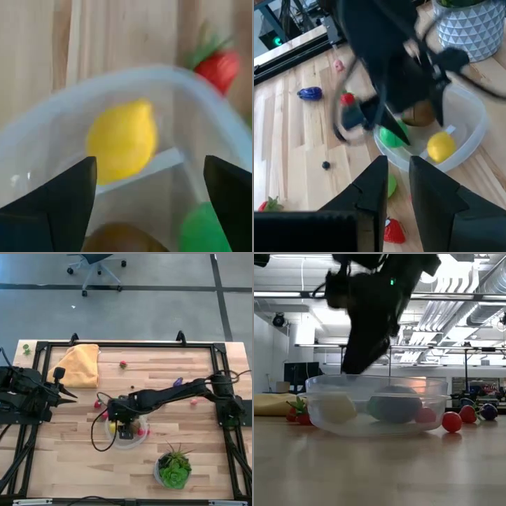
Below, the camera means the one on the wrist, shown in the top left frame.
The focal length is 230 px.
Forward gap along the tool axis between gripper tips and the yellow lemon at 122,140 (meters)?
0.023 meters
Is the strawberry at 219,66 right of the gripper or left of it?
right
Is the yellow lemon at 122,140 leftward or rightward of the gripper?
left
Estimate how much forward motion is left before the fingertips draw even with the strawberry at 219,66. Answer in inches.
2.3 inches
